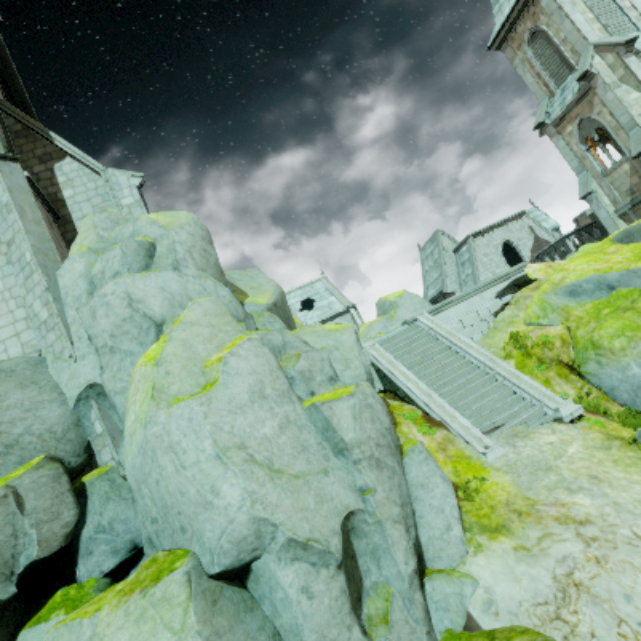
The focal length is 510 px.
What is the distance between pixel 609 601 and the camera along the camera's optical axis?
32.2 ft

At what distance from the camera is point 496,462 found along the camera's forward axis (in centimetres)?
1367

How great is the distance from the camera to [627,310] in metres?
16.7

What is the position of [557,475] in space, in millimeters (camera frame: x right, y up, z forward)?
(5576, -3548, 12600)

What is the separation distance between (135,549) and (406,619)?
613 centimetres

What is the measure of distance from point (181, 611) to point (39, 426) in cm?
662

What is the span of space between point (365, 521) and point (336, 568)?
1221 mm

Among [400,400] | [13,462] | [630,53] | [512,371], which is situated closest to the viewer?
[13,462]

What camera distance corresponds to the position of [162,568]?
8882 millimetres

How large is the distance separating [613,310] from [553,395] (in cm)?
438

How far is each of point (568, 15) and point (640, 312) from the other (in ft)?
57.9

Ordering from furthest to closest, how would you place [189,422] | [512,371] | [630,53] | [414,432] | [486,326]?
[630,53] > [486,326] > [512,371] > [414,432] > [189,422]

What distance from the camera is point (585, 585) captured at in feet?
33.4

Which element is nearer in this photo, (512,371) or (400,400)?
(512,371)

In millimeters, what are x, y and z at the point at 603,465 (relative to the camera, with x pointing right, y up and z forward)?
(6736, -3360, 12686)

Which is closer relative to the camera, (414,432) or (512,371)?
(414,432)

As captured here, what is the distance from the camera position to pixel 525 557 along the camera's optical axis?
1101cm

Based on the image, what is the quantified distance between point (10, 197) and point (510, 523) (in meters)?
15.8

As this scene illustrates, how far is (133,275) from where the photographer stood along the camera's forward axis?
12.8 meters

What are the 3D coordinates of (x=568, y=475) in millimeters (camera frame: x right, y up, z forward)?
(5809, -3530, 12531)

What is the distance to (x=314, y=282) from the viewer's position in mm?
63708

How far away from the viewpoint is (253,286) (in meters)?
17.4

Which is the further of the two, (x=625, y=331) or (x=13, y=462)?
(x=625, y=331)
